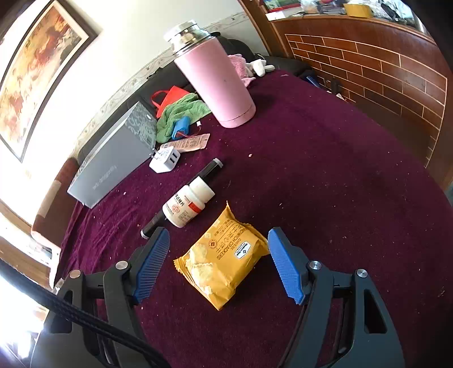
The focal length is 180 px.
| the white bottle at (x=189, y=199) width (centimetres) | 3 |
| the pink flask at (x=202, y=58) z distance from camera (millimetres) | 179 |
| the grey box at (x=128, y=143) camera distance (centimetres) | 33 |
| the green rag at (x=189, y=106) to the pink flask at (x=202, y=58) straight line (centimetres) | 21 |
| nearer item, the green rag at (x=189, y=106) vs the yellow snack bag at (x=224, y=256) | yellow snack bag |
